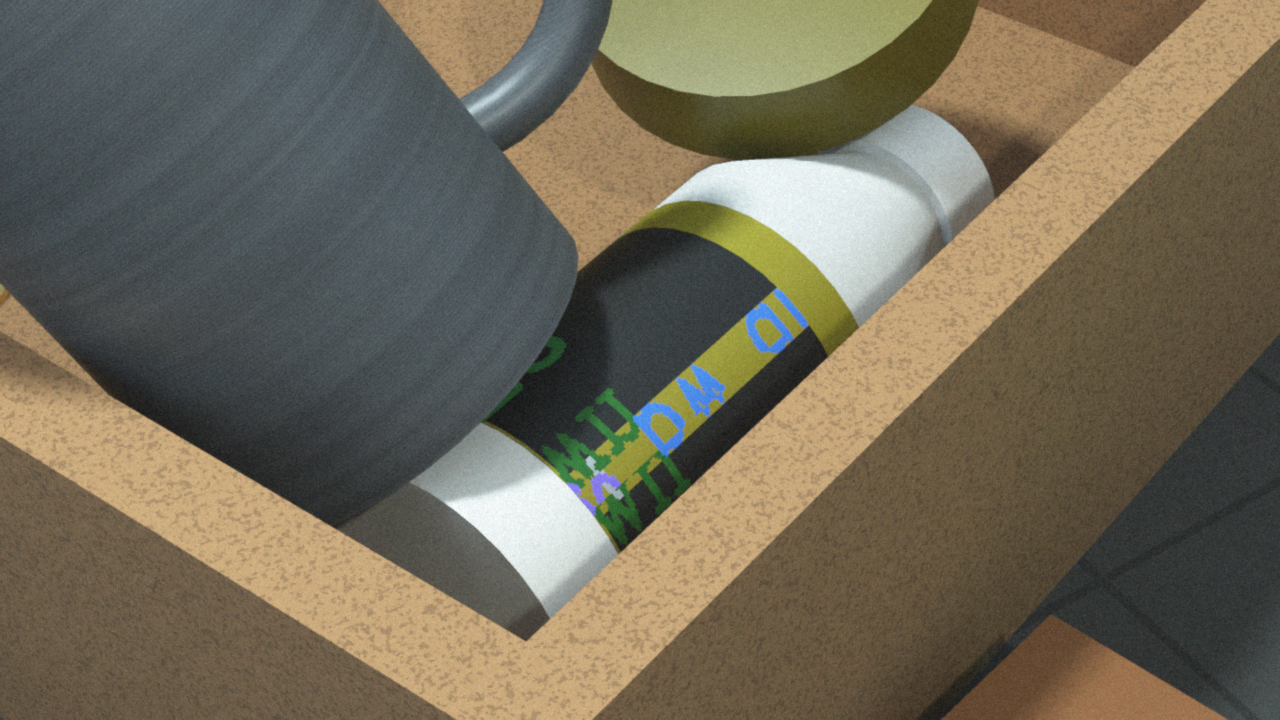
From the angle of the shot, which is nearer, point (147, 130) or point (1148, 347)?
point (147, 130)

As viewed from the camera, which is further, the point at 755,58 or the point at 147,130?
the point at 755,58

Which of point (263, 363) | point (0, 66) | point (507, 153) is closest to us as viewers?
point (0, 66)

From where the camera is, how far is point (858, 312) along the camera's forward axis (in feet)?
1.282

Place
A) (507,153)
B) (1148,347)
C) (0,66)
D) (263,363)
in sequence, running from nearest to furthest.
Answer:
(0,66) < (263,363) < (1148,347) < (507,153)

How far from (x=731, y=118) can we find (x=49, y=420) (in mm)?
128

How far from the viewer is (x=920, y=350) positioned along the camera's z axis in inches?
13.28

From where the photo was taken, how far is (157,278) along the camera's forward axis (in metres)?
0.330

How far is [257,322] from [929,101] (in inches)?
7.92

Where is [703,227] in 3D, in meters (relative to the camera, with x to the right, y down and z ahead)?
(0.010, -0.021, 0.391)

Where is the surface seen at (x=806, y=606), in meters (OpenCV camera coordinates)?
(0.022, 0.032, 0.329)

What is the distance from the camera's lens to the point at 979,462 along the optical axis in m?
0.357

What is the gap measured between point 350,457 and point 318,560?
3.3 centimetres

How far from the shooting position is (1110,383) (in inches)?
15.26

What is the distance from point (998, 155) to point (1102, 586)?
109mm

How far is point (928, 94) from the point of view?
49.9 centimetres

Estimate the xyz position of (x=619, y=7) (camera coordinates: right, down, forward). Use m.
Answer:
(-0.003, -0.058, 0.417)

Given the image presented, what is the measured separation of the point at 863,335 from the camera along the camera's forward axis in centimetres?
34.0

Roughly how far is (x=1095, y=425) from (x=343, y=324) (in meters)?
0.123

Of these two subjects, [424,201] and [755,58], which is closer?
[424,201]

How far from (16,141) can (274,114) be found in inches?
1.28

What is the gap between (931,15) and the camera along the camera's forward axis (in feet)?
1.331

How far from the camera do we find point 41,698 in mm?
379
